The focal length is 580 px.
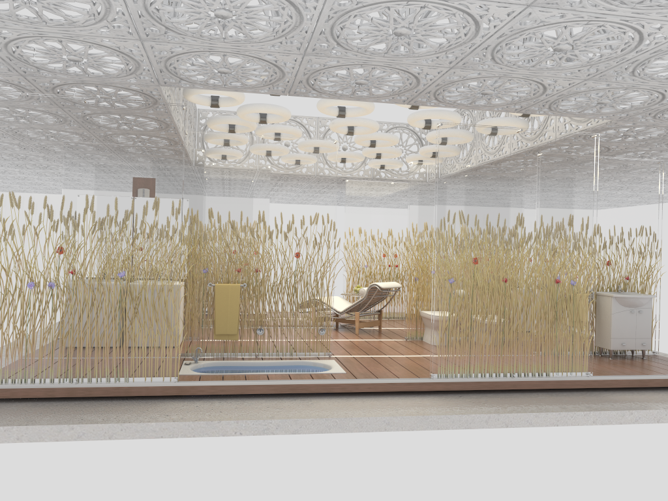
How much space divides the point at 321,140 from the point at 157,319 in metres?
2.89

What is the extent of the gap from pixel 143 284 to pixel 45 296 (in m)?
0.85

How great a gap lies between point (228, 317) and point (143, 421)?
203cm

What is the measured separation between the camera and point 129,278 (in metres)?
5.32

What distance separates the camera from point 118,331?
5306 millimetres

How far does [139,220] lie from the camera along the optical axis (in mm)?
5336

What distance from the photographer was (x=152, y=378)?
536cm

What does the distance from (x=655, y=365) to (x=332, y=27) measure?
225 inches

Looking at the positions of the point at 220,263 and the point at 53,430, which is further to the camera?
the point at 220,263

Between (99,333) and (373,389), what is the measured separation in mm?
2653

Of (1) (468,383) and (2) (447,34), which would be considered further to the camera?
(1) (468,383)

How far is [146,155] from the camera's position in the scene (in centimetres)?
535

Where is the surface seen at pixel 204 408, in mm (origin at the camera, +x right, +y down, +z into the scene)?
(-1156, 1412, 5164)

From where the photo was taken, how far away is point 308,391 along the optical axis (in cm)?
565

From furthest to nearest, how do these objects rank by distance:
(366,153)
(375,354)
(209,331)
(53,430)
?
1. (366,153)
2. (375,354)
3. (209,331)
4. (53,430)

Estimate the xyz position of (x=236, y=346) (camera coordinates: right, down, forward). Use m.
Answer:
(-1.14, 1.11, 6.73)

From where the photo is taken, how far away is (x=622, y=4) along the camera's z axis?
346 cm

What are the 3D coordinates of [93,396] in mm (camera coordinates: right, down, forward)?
(-2199, 1334, 5291)

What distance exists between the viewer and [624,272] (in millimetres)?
7640

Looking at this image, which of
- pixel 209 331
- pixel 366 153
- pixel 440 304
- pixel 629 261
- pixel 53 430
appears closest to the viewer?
pixel 53 430

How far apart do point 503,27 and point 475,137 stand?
6.97 ft

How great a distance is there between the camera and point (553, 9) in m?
3.55

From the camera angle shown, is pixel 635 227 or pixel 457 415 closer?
pixel 457 415
